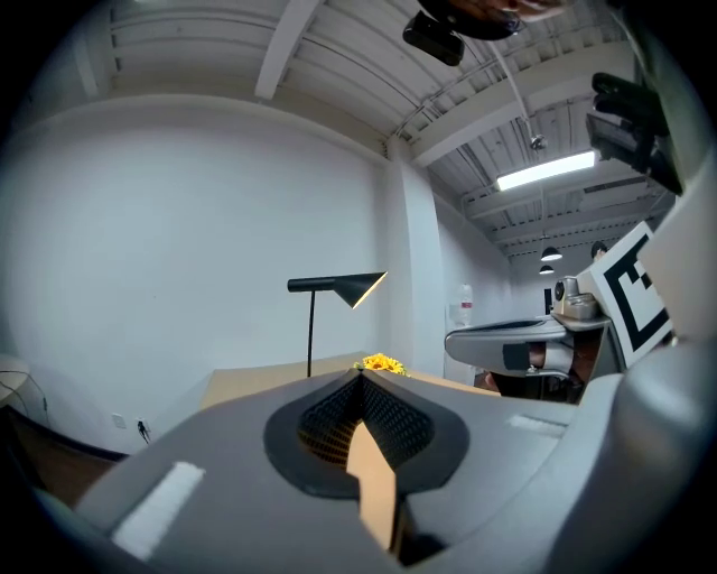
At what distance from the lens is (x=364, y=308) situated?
127.6 centimetres

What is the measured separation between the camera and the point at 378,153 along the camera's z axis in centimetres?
141.7

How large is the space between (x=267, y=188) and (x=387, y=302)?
4.031 feet

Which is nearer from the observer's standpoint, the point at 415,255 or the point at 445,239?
the point at 415,255

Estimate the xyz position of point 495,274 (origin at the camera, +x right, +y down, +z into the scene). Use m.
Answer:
(3.507, -0.290, 3.638)

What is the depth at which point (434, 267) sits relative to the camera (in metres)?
1.472

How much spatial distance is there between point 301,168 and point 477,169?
2.417 m

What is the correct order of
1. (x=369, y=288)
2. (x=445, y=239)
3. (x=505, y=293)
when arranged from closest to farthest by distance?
1. (x=369, y=288)
2. (x=445, y=239)
3. (x=505, y=293)

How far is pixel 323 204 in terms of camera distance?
1.149 meters

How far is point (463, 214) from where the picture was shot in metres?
2.562

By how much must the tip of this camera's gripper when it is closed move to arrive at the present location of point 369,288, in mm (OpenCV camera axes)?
(19, -45, 333)

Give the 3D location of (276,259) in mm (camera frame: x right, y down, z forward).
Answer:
(-491, -154, 941)

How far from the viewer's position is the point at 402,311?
1.316m

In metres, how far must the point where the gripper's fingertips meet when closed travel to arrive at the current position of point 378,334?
1.273

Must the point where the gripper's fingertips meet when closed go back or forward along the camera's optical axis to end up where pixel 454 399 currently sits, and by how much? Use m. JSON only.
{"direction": "back", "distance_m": 0.050}

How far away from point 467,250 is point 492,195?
118.5 centimetres

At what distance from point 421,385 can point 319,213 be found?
4.033 ft

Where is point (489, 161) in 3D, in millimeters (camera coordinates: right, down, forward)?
(1839, -1747, 1714)

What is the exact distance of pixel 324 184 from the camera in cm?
116.5

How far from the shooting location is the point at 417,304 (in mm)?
1277

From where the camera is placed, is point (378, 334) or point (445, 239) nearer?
point (378, 334)

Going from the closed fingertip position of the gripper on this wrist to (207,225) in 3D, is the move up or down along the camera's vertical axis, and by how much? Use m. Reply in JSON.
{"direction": "up", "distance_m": 0.382}

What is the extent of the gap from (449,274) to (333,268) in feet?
5.732

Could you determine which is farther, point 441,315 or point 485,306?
point 485,306

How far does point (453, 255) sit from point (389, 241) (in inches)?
54.03

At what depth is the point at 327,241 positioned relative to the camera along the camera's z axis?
114.7 centimetres

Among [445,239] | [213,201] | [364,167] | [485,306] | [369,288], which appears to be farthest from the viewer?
[485,306]
